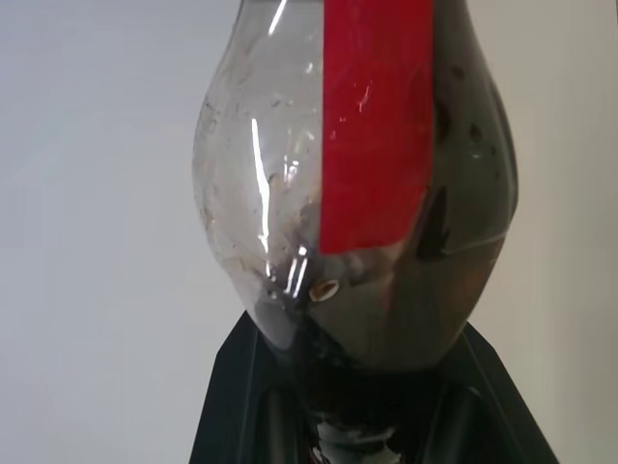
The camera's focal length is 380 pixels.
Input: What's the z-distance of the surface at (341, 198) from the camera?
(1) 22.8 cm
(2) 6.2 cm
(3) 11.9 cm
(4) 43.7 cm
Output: (2)
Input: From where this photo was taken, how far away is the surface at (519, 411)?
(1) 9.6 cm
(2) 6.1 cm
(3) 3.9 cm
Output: (2)
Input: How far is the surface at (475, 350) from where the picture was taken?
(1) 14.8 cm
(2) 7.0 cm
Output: (2)
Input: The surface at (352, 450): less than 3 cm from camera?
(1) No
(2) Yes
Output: (1)
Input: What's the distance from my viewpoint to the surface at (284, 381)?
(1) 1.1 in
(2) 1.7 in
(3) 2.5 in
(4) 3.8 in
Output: (3)
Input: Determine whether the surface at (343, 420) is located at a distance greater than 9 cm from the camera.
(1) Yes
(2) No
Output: (2)
